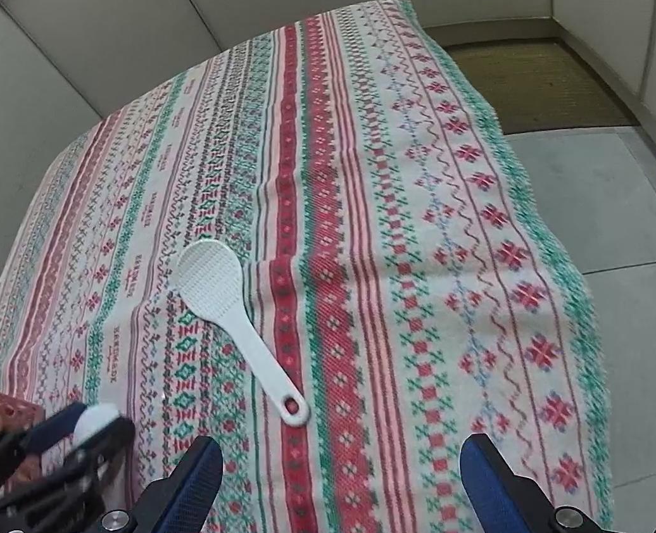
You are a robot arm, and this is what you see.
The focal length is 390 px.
- Could you estimate how far the point at (489, 70) is from the camera?
[1] 67.3 inches
[2] 31.2 inches
[3] 14.5 inches
- [2] 31.2 inches
- The point at (316, 171) and the point at (485, 337): which of them is farther from the lens?
[1] the point at (485, 337)
[2] the point at (316, 171)
- [2] the point at (316, 171)
- Between the point at (358, 329) and the point at (491, 76), which is nearer the lens?
[1] the point at (358, 329)
[2] the point at (491, 76)
- [1] the point at (358, 329)
- What's the depth of the point at (576, 468) in this frame?
[1] 5.1 inches
[2] 3.0 inches
- [1] 5.1 inches
- how far is it the point at (466, 345) to the point at (576, 468)
[1] 0.9 inches
[2] 2.1 inches
[3] 3.1 inches
[4] 1.4 inches
- [3] 3.1 inches
- What's the camera's distance to the point at (466, 345)?
[1] 6.8 inches
[2] 3.7 inches
- [1] 6.8 inches
- Using depth, how far is the point at (316, 171) from the point at (358, 329)?
[1] 8.9 inches
[2] 2.7 inches
[3] 4.9 inches
- [3] 4.9 inches
- What's the spatial distance between the point at (485, 337) and the point at (491, 76)?
[1] 5.5 inches
[2] 10.0 inches
[3] 32.9 inches
[4] 18.2 inches
- [3] 32.9 inches
